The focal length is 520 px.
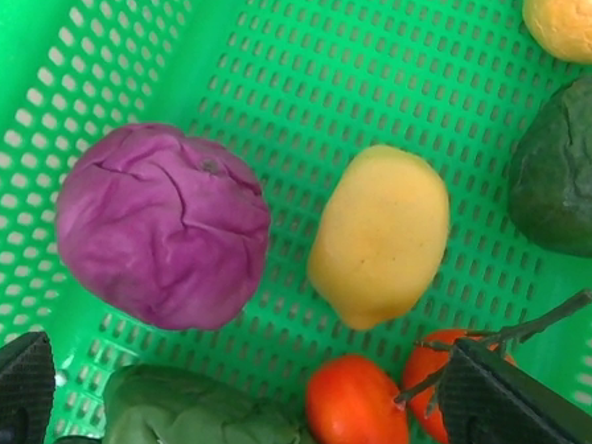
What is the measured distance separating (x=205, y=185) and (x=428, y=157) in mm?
116

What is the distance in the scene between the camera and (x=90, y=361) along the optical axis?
216mm

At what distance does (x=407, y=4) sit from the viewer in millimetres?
251

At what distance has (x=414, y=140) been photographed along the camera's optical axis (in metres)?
0.240

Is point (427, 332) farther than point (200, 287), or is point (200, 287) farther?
point (427, 332)

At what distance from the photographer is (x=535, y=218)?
206mm

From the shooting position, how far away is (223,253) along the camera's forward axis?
0.167 metres

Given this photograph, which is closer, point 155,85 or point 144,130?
point 144,130

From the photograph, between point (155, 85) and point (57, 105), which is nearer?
point (57, 105)

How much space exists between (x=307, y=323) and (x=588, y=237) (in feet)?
0.366

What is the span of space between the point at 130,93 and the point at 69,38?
0.047 meters

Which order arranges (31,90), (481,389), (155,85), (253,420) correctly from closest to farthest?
(481,389) → (31,90) → (253,420) → (155,85)

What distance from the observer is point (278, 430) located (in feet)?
0.568

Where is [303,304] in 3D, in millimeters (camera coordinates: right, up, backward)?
(3, -35, -228)

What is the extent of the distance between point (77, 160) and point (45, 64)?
0.123 ft

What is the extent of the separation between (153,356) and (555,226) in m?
0.167

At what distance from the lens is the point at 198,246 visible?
16.1 cm

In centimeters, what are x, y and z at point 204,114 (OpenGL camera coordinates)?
(-4.2, 4.9, -23.4)

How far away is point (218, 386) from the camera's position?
0.611ft

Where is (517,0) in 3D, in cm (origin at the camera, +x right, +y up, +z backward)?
(10.6, 10.7, -25.4)

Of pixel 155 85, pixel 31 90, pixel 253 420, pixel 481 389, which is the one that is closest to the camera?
pixel 481 389

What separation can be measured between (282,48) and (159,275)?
0.437 ft

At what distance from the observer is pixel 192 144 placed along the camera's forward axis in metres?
0.175
